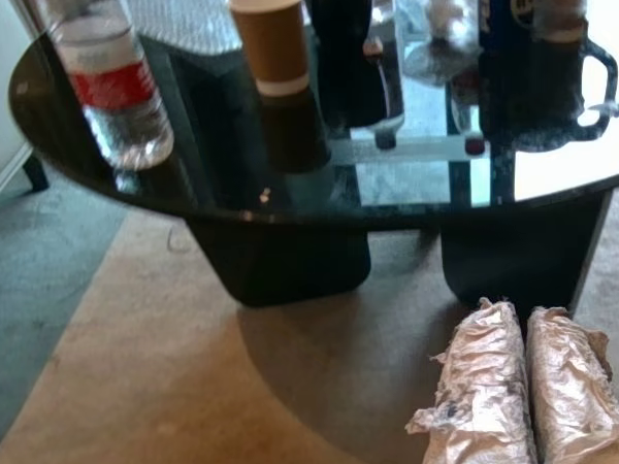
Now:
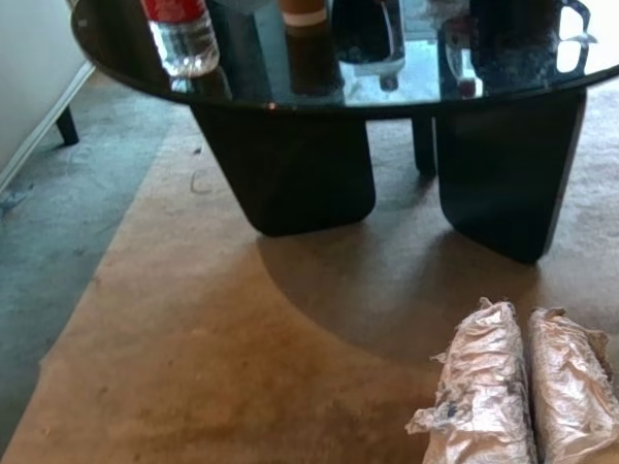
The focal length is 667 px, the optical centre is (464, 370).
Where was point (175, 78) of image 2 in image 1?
[120, 173]
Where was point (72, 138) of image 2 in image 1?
[41, 183]
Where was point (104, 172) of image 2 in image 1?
[74, 225]
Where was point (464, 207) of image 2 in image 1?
[471, 274]
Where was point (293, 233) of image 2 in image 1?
[278, 303]
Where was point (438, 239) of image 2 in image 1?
[441, 314]
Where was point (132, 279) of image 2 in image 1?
[95, 360]
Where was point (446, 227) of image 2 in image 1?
[449, 298]
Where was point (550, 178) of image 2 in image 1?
[571, 263]
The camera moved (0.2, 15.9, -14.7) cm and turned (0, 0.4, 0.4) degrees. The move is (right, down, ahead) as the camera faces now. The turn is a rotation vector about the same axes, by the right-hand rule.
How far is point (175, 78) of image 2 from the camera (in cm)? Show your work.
In image 1: (120, 173)
Lens distortion: small
With the camera's turn undone = (120, 173) rotated by (0, -0.4, -0.4) degrees = (113, 175)
Shift in y = 175 - 78 = 97 px
Pixels from centre = 175 - 370 = -195 px
Depth = (focal length * move down - pixels from centre * move ahead) / shift = (667 * 15.9 - (-195) * (-14.7)) / 97 = (10605.3 - 2866.5) / 97 = 7738.8 / 97 = 79.8 cm
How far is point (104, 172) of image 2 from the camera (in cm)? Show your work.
In image 1: (74, 225)
Lens distortion: small
With the camera's turn undone = (74, 225) rotated by (0, -0.4, -0.4) degrees = (67, 227)
Shift in y = 227 - 172 = 55 px
Pixels from centre = 227 - 370 = -143 px
Depth = (focal length * move down - pixels from centre * move ahead) / shift = (667 * 15.9 - (-143) * (-14.7)) / 55 = (10605.3 - 2102.1) / 55 = 8503.2 / 55 = 154.6 cm
